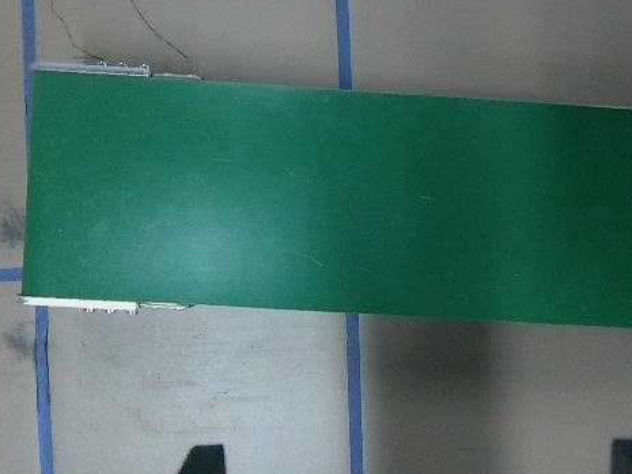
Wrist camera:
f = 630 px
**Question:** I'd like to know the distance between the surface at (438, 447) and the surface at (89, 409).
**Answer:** 27.6 cm

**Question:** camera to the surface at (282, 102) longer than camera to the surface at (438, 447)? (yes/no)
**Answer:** no

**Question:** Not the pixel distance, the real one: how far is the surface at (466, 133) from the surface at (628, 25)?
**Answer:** 18.6 cm

